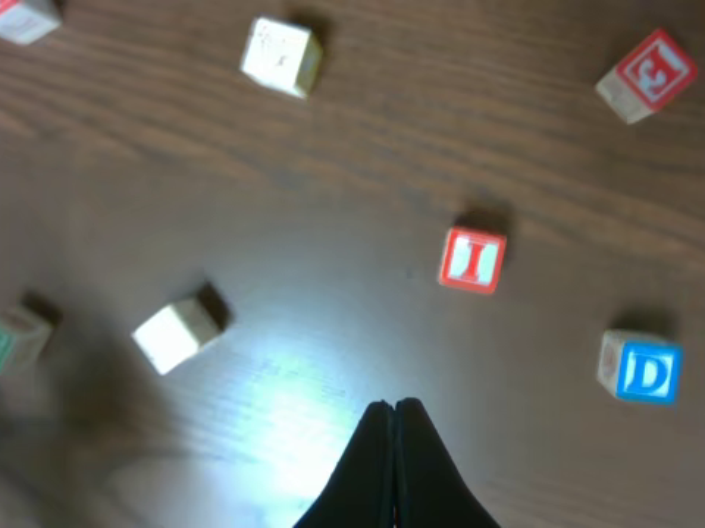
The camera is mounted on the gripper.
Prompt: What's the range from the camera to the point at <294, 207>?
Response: 29.4 cm.

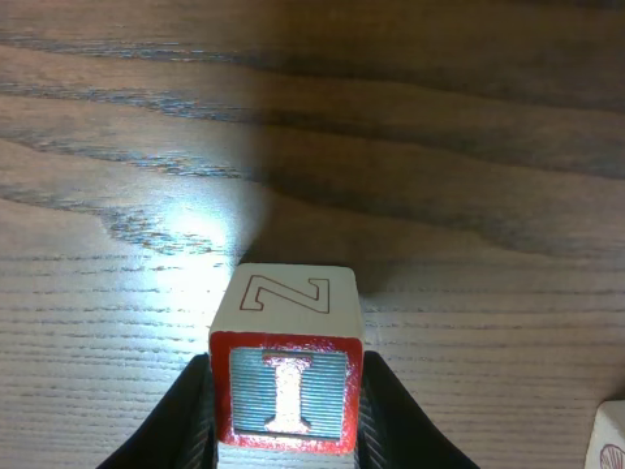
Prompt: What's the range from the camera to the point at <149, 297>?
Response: 11.1 cm.

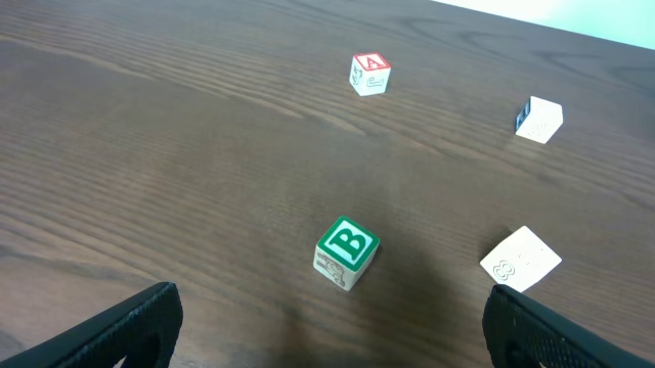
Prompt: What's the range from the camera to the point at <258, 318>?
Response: 20.0 cm.

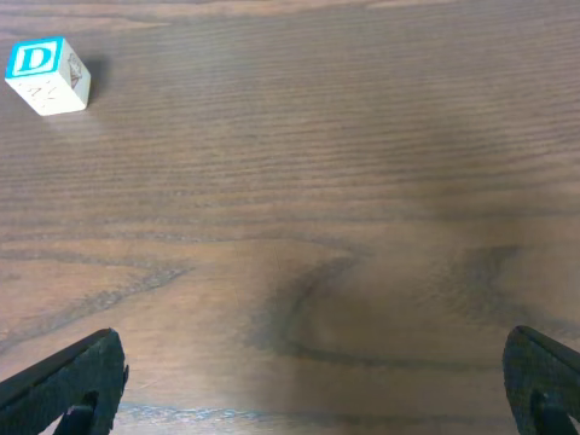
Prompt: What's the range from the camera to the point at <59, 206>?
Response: 21.8 cm.

